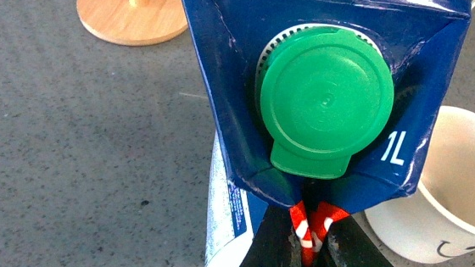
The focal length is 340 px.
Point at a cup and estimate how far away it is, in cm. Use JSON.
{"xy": [472, 200], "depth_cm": 26.0}
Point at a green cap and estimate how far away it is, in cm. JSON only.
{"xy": [324, 86], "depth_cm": 7.4}
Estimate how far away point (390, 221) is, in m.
0.231
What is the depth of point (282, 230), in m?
0.071
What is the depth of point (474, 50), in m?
0.450
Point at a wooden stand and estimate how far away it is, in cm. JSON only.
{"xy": [130, 7], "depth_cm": 37.1}
